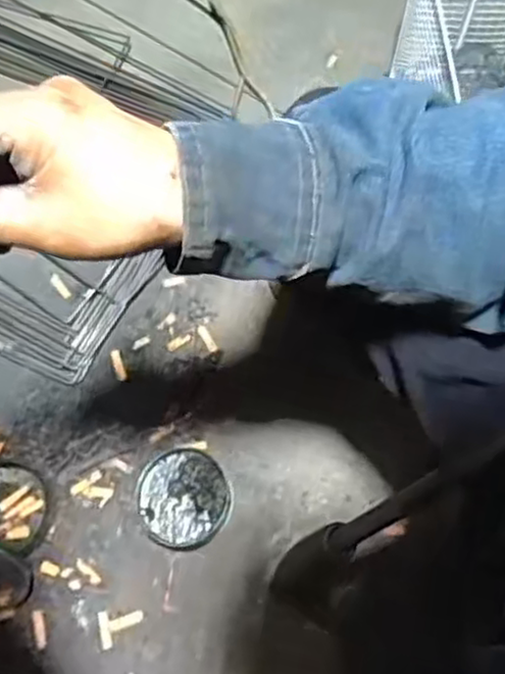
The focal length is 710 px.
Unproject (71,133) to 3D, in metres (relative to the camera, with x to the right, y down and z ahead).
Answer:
(-0.071, -0.083, 0.281)

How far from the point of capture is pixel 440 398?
0.452 m

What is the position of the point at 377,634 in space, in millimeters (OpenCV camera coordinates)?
(123, 275, 723)

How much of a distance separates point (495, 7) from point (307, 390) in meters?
0.540

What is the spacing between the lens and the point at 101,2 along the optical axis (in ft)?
3.293

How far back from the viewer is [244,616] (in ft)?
2.532

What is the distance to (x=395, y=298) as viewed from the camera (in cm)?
36.2

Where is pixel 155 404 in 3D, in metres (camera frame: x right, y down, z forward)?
(-0.106, 0.069, 0.844)

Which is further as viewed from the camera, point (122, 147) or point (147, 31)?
point (147, 31)

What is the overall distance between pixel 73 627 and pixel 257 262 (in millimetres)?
579

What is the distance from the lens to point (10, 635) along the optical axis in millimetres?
772

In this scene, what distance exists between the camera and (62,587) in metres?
0.787

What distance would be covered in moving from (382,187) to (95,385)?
0.594 meters

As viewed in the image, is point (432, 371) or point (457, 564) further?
point (457, 564)

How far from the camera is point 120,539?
2.630ft

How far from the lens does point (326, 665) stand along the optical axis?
748 mm

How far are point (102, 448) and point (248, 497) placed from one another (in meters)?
0.169

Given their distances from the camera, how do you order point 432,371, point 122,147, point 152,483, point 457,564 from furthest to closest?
point 152,483, point 457,564, point 432,371, point 122,147

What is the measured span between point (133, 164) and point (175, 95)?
727 millimetres

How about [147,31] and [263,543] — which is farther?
[147,31]

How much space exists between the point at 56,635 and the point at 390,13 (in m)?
0.942

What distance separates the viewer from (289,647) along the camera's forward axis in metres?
0.757

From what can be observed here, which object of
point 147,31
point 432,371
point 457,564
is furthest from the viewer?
point 147,31
